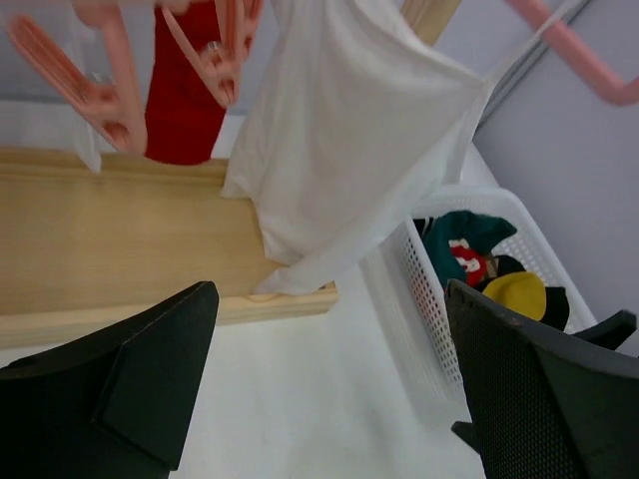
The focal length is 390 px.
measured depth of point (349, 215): 40.7 cm.
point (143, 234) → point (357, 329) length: 32.3 cm.
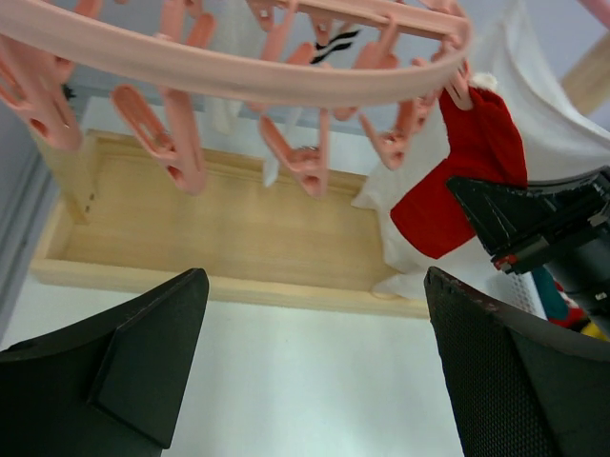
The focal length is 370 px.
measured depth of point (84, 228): 53.3 cm.
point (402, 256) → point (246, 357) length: 28.6 cm.
